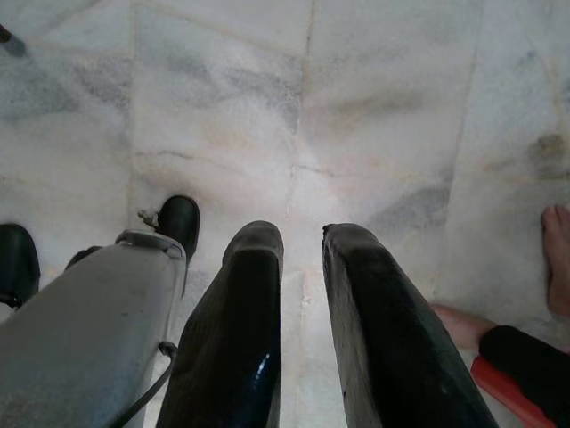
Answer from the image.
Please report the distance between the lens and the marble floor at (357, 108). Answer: The marble floor at (357, 108) sits about 65.3 centimeters away.
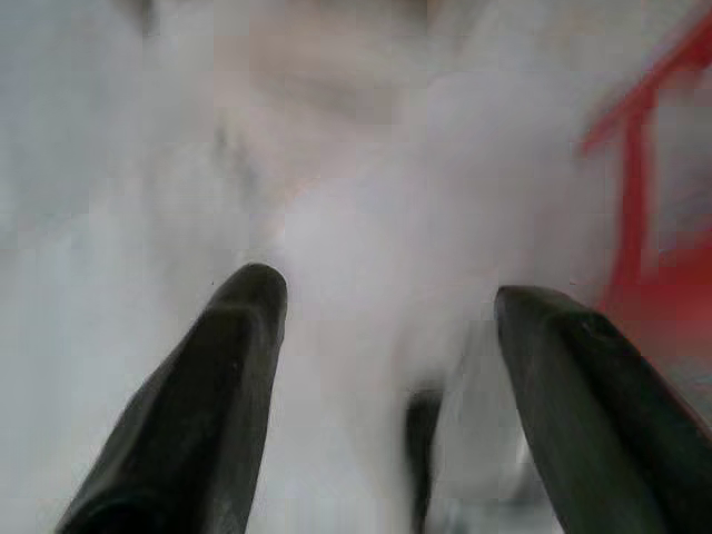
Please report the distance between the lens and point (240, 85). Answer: Point (240, 85) sits about 78.2 centimeters away.
